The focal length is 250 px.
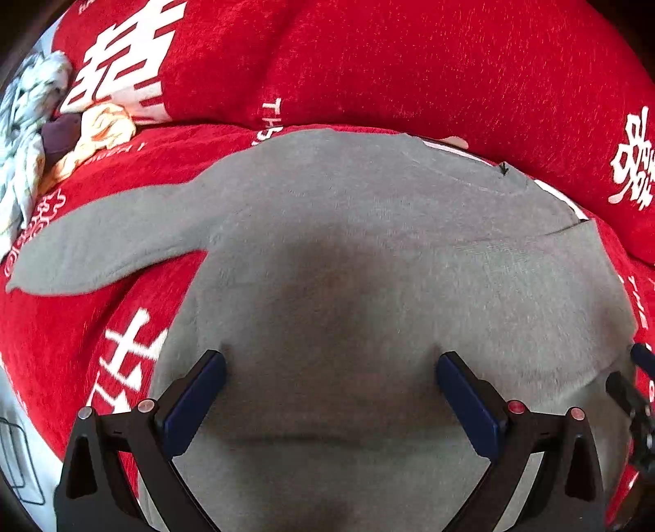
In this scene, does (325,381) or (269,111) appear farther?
(269,111)

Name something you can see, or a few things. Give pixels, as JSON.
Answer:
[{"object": "red cover", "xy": [450, 73]}]

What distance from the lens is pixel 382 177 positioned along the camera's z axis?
0.198 metres

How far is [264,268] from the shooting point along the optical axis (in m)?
0.133

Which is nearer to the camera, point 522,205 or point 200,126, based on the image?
point 522,205

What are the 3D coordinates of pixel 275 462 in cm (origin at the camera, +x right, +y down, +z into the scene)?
(-2.4, 8.1, 8.9)

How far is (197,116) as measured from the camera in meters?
0.291

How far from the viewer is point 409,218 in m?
0.169

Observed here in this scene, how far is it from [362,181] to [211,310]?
0.489ft

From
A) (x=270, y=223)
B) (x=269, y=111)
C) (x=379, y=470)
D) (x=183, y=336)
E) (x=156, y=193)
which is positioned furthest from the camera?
(x=269, y=111)

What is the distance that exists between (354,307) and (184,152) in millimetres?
305

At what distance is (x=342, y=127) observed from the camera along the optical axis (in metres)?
0.266

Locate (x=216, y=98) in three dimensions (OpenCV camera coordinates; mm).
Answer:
(-158, -254, 261)

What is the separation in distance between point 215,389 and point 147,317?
91 mm

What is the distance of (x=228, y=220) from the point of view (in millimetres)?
157

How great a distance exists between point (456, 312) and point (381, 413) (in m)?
0.066

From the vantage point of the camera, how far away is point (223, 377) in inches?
3.95

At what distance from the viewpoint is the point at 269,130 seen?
1.012ft
